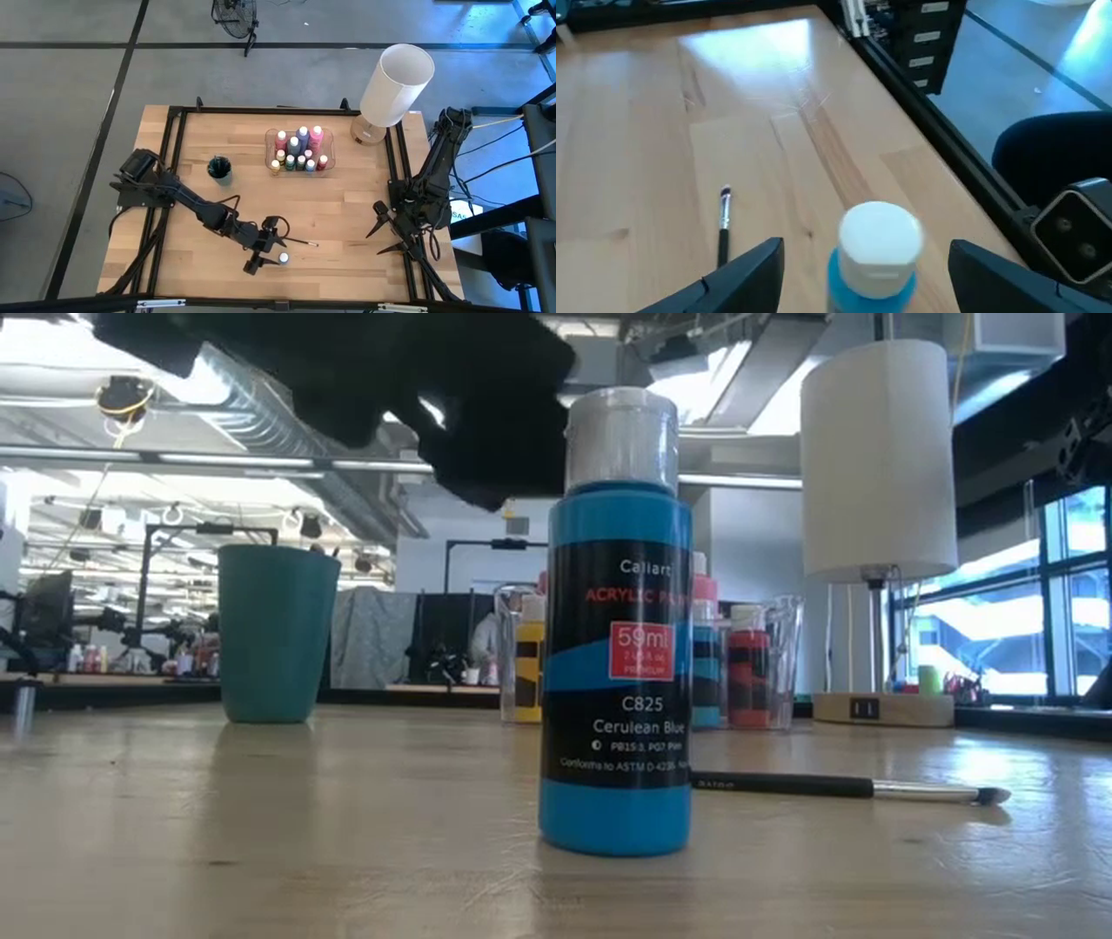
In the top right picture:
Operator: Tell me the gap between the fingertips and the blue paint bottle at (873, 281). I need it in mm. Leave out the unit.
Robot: 9
